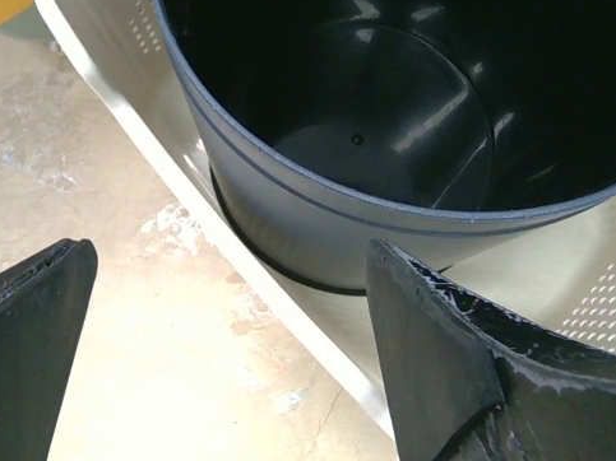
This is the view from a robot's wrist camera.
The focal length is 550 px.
### Give the pixel coordinates of a black bucket.
(x=459, y=42)

